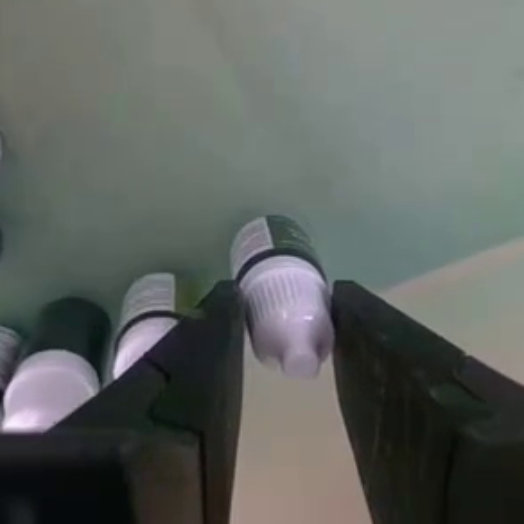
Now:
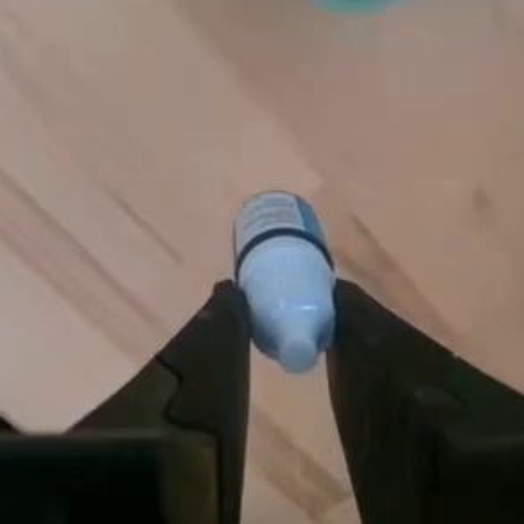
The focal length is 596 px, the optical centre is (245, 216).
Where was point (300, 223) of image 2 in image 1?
moved
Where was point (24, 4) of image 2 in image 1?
out of view
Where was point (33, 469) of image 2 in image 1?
on the gripper
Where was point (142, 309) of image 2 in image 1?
out of view
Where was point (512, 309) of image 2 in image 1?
out of view
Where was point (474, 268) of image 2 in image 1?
out of view
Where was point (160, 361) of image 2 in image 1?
on the gripper
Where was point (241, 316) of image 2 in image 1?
on the gripper
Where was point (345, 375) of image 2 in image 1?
on the gripper
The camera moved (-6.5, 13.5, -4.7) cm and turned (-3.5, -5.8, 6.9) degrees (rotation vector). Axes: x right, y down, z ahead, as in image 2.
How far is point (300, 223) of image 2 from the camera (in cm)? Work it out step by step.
In image 1: it moved, so can't triangulate
Depth ~ 12.0 cm
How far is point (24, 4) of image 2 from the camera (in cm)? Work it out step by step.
In image 1: out of view, so can't triangulate
Depth ~ 20.6 cm
